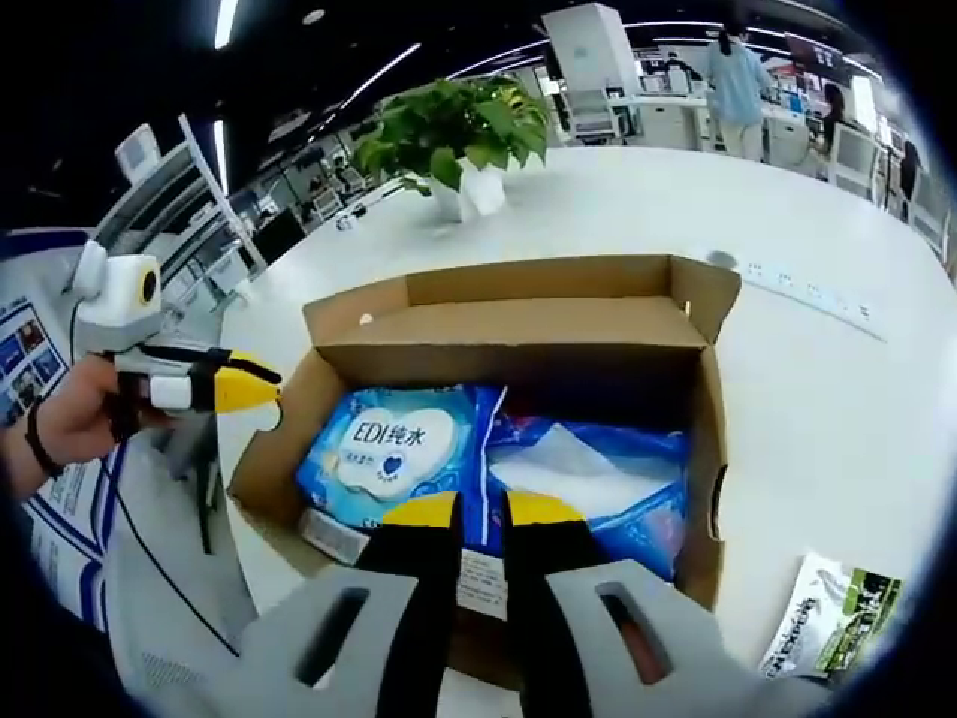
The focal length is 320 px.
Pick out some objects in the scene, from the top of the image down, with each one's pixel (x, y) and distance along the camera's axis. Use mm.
- white office chair: [591, 115]; 2207 mm
- green potted plant: [450, 141]; 428 mm
- white office chair: [328, 202]; 4391 mm
- brown cardboard box: [630, 340]; 142 mm
- blue wet wipes pack: [380, 449]; 209 mm
- blue wet wipes pack: [630, 486]; 124 mm

